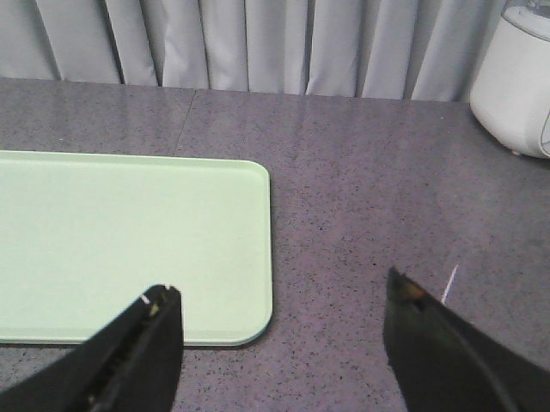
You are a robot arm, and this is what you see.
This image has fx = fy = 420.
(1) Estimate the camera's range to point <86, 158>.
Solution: The depth is 0.527 m.
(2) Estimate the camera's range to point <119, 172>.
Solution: The depth is 0.518 m.
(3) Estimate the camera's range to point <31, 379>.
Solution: The depth is 0.071 m.
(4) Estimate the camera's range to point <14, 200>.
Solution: The depth is 0.462 m.
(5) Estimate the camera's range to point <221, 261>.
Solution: The depth is 0.411 m.
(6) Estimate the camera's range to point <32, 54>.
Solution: The depth is 0.710 m.
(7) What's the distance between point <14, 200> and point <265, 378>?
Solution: Around 0.336 m.
